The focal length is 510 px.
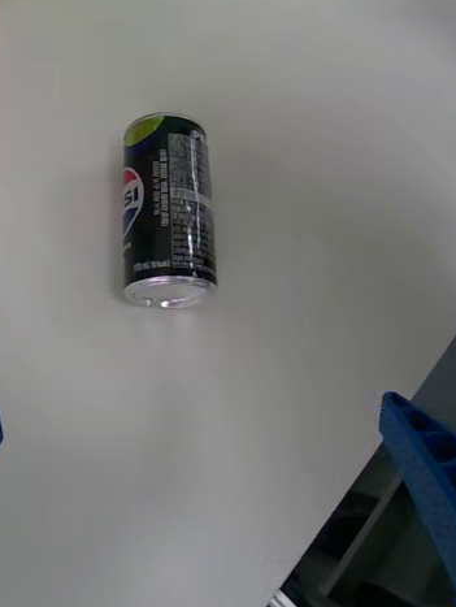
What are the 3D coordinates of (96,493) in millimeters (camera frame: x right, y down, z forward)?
(-69, 100, 272)

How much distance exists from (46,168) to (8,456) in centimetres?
17.4

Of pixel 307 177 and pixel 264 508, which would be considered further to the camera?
pixel 307 177

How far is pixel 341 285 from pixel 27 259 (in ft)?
0.658

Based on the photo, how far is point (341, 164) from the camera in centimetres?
37.4

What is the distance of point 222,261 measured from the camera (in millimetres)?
326

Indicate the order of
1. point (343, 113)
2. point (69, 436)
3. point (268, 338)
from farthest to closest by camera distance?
1. point (343, 113)
2. point (268, 338)
3. point (69, 436)

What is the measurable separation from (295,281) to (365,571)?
0.333m

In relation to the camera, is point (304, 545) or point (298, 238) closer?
point (304, 545)

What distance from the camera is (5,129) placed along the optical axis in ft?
1.035

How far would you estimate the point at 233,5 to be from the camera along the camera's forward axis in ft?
1.297

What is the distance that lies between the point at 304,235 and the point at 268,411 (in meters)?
0.120

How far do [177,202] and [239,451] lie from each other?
14.5cm

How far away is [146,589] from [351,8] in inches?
17.95

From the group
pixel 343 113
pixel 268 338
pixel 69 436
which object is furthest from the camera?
pixel 343 113

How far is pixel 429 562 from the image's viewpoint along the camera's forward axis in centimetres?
45.6

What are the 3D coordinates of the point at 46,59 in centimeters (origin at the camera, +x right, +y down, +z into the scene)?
(-12.7, -17.1, 33.8)

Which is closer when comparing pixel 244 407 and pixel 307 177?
pixel 244 407

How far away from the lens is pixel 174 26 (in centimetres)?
37.4

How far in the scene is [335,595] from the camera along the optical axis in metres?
0.523

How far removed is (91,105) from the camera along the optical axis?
1.101ft

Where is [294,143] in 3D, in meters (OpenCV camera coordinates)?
(0.048, -0.117, 0.368)

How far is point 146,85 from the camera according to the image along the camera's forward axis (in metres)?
0.352
